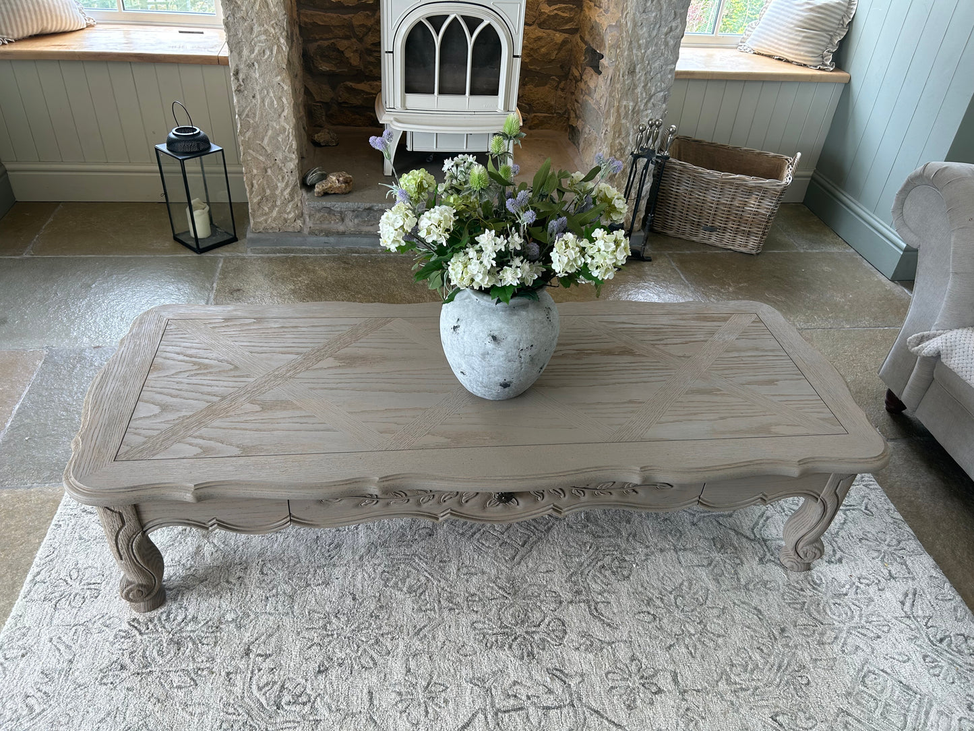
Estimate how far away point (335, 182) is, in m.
3.006
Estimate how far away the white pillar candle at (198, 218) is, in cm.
301.2
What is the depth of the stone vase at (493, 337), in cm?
149.1
